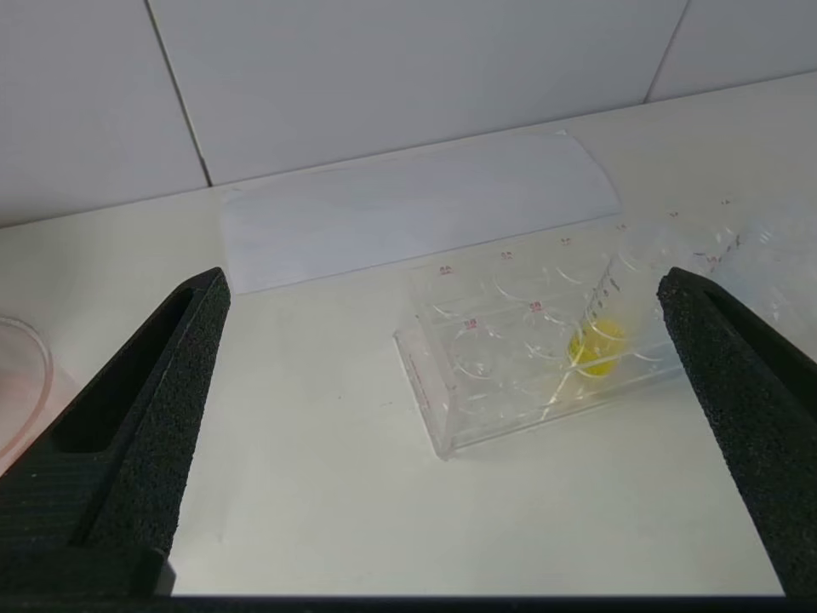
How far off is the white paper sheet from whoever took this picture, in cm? 40.9 cm
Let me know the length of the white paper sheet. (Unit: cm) 30.4 cm
